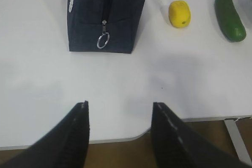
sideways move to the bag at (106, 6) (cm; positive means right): -2.0
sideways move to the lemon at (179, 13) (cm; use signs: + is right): 13.7
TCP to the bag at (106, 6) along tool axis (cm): 22.9
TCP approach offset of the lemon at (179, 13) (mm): 378
